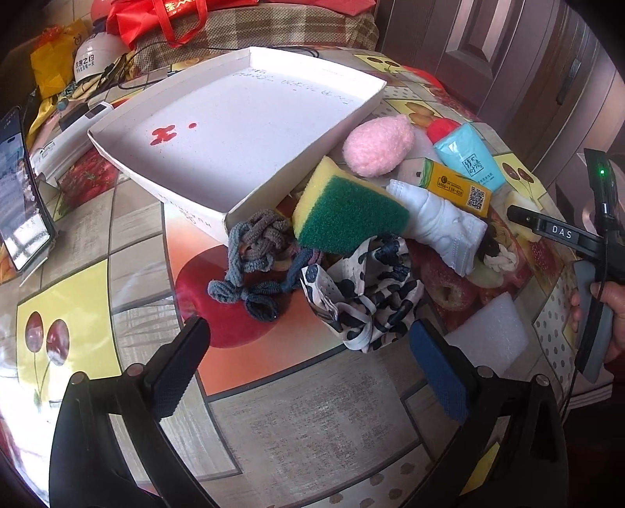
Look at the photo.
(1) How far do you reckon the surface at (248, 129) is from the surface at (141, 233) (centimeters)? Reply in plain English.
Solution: The straight-line distance between the surface at (248, 129) and the surface at (141, 233) is 14.8 cm.
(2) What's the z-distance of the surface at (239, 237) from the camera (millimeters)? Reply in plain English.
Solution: The range from the camera to the surface at (239, 237) is 120 mm.
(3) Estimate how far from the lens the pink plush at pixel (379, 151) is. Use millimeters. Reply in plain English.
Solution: From the lens, the pink plush at pixel (379, 151) is about 171 mm away.
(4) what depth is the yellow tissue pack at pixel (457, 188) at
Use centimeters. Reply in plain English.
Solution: The yellow tissue pack at pixel (457, 188) appears at a camera distance of 14.9 cm.
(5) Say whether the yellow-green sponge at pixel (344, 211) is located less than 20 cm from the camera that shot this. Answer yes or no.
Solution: yes
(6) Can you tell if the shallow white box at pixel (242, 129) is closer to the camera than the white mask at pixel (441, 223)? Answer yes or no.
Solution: no
